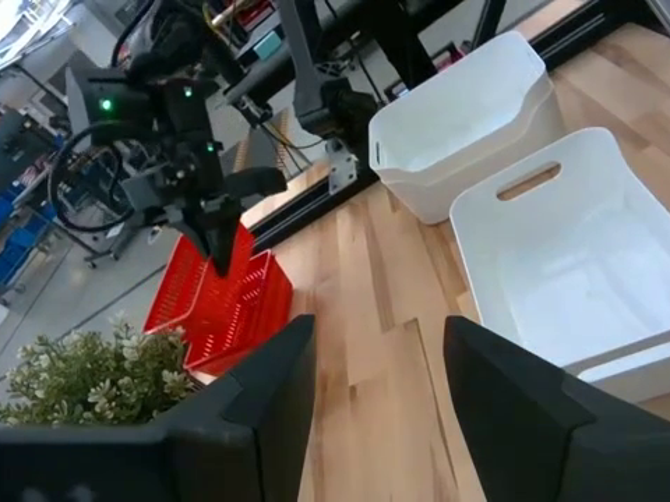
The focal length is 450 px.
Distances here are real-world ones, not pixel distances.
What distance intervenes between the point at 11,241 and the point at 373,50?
4.91 m

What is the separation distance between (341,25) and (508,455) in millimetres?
1022

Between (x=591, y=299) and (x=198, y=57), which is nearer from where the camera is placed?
(x=591, y=299)

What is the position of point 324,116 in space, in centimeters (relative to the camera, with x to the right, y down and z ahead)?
(-1.4, -17.8, 59.9)

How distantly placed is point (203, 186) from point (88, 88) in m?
0.13

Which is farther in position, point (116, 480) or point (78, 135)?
point (78, 135)

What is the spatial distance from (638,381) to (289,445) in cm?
28.4

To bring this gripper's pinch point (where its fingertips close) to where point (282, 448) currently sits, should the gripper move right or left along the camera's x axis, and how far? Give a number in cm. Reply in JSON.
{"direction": "left", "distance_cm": 2.0}

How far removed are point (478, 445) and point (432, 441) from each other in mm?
325

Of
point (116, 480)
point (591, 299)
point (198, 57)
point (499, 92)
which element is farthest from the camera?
point (499, 92)

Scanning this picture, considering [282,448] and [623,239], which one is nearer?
[282,448]

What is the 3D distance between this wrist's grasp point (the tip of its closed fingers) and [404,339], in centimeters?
36.8

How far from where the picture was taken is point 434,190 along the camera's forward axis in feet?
1.63

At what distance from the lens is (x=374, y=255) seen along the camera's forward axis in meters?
0.58

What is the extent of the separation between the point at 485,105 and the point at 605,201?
9.13 inches

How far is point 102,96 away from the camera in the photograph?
0.41 metres

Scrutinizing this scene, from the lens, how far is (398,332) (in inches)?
18.74

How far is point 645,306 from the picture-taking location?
1.097 feet

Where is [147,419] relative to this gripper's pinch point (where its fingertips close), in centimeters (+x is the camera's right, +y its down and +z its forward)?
(-16.7, 11.9, 26.4)

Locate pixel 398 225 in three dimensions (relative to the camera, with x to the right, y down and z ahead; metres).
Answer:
(0.083, -0.034, 0.590)

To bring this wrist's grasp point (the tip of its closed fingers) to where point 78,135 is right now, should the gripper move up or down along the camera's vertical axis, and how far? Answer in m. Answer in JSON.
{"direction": "up", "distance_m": 0.122}

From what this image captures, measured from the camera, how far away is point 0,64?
167.18 inches

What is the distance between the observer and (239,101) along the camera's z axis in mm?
1126

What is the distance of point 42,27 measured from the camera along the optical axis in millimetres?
4301

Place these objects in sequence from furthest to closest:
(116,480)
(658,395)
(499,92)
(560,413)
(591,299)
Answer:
(499,92)
(591,299)
(658,395)
(560,413)
(116,480)

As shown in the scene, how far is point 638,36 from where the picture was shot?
20.67 inches

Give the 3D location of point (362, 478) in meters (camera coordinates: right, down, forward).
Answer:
(0.024, 0.203, 0.398)
